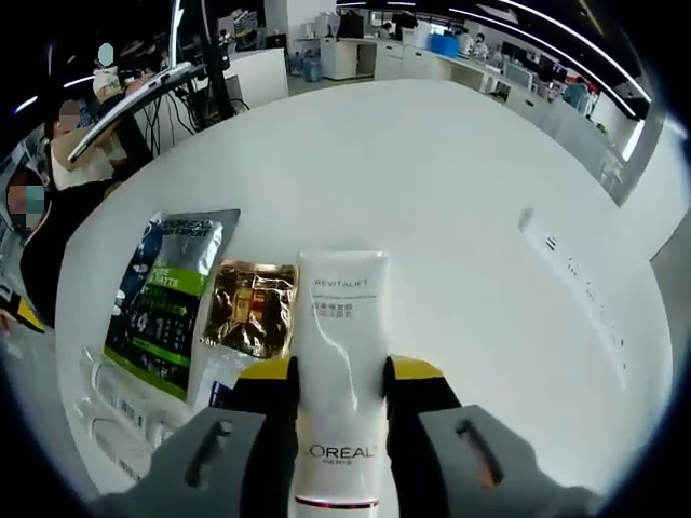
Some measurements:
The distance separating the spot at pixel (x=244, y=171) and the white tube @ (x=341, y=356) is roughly 0.21m.
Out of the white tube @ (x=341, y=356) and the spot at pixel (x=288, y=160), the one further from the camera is the spot at pixel (x=288, y=160).
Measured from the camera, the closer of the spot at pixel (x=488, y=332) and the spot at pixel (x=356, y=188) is the spot at pixel (x=488, y=332).
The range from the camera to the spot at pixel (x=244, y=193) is 0.20m.
